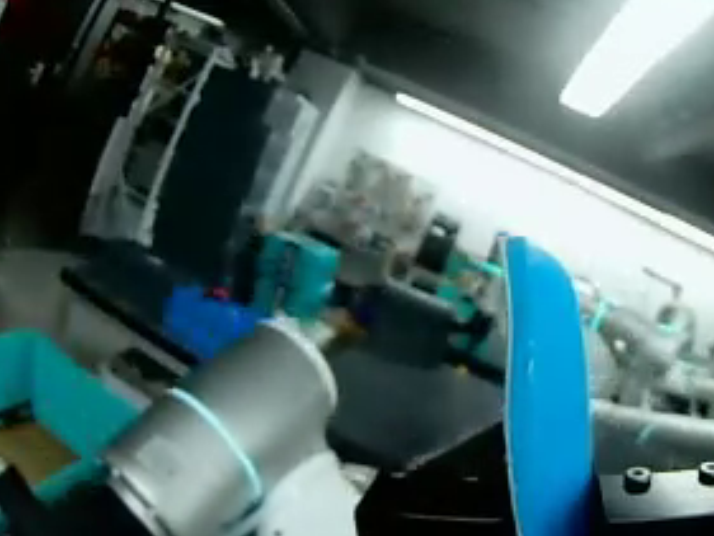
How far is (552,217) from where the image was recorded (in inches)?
194.39

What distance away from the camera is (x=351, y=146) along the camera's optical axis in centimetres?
551.0

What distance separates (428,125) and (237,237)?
3780mm

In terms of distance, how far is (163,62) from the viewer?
4909mm

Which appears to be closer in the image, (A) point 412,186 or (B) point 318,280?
(B) point 318,280

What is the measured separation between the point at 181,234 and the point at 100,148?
3403mm

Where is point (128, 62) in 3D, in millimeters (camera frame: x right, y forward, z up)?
(-2450, 4786, 1892)

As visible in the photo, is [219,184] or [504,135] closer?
[219,184]

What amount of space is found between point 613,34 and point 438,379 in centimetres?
178.9

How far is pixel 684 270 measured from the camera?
458.0 cm

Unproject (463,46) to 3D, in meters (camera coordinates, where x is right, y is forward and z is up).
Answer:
(0.948, 4.879, 2.155)

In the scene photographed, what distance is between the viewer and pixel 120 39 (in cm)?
476.8

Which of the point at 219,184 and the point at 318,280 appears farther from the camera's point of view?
the point at 318,280

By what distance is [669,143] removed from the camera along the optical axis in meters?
3.815

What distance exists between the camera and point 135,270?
6.204 ft

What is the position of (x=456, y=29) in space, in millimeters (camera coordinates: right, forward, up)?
(810, 4584, 2202)

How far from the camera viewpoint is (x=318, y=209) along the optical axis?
215.55 inches

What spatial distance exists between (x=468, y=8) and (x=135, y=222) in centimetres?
365.3

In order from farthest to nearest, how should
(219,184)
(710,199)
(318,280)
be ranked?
(710,199) > (318,280) > (219,184)

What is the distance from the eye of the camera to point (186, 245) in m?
1.989

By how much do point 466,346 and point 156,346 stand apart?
2125 mm

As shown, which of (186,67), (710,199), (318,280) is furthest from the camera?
(186,67)

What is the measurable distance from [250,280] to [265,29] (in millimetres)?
4315
